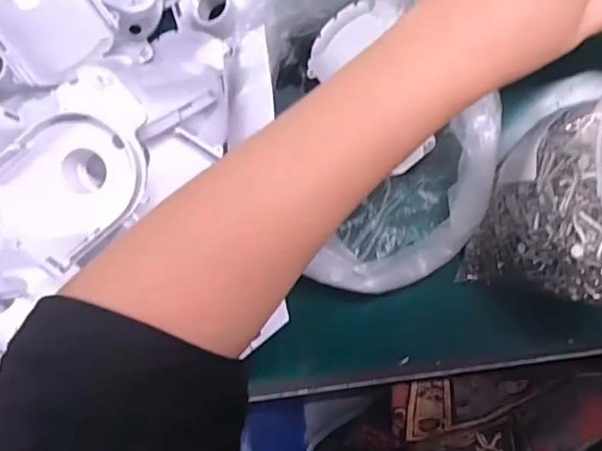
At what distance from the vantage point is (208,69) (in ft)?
1.133

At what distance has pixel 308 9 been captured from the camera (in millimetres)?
340

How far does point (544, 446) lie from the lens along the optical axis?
26.8 cm

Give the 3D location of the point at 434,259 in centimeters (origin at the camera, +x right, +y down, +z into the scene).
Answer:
(7.9, 2.0, 30.7)

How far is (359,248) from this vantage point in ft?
1.123

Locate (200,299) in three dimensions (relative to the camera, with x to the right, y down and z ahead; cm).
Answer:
(-3.7, 2.8, 20.9)

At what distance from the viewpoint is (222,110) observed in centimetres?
34.9

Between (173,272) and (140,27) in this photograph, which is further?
(140,27)

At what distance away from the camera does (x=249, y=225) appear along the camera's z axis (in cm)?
21.6

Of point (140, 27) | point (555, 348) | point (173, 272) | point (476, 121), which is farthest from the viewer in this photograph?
point (140, 27)

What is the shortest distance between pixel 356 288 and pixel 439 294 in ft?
0.193

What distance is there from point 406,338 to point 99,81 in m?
0.232

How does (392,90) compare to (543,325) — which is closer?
(392,90)

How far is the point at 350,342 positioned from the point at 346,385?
0.096ft

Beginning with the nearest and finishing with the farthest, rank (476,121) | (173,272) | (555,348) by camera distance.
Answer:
(173,272), (476,121), (555,348)

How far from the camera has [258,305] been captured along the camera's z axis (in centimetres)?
22.9

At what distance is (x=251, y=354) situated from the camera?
1.164ft

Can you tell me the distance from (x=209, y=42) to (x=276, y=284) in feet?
0.634

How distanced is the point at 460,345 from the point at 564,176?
14.6cm

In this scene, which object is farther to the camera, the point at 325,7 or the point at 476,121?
the point at 325,7

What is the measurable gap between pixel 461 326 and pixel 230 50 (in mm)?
232

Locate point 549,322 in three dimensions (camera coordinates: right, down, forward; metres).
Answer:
(0.156, 0.061, 0.320)

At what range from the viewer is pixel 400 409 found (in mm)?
371
